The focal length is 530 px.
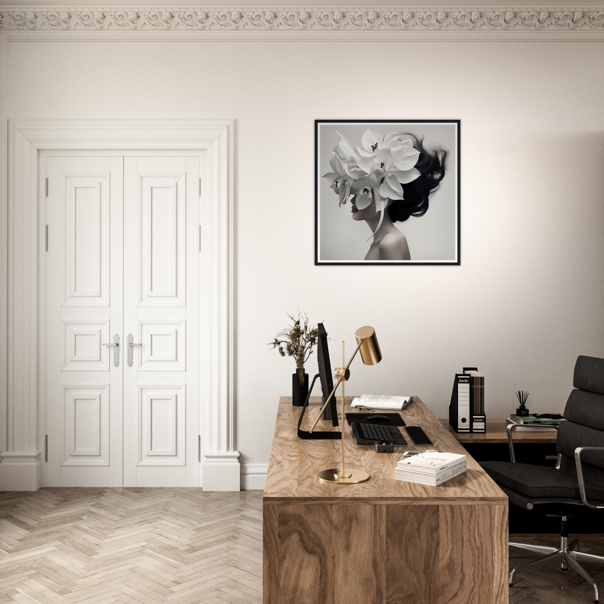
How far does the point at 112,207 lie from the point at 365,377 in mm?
2231

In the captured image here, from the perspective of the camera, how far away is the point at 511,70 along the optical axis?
3801mm

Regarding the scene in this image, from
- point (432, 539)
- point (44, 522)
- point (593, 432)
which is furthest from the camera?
point (44, 522)

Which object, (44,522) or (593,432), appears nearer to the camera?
(593,432)

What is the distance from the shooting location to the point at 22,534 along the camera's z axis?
10.3ft

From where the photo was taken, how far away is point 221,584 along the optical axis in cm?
259

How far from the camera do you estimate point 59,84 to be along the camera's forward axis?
149 inches

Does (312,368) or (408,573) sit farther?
(312,368)

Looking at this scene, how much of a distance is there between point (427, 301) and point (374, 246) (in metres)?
0.55

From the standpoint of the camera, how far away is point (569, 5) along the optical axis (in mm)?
3746

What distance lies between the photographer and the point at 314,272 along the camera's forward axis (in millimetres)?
3836

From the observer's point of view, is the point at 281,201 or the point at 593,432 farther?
the point at 281,201

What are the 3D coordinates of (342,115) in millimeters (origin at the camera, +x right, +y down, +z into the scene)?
(289, -1337, 3809)

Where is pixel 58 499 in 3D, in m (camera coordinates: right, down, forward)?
(-1.68, 1.36, 3.66)

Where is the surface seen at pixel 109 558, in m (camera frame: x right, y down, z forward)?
(-1.04, 1.38, 2.85)

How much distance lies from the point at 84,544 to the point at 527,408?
3.02 metres

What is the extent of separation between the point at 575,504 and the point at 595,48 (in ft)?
10.4

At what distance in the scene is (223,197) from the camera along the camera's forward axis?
3.78 m

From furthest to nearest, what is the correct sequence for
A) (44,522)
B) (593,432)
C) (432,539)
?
(44,522), (593,432), (432,539)

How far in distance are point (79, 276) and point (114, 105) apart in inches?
49.6

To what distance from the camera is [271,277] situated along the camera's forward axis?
3834 millimetres

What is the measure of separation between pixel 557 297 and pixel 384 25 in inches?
91.1

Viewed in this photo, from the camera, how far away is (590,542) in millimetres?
3082
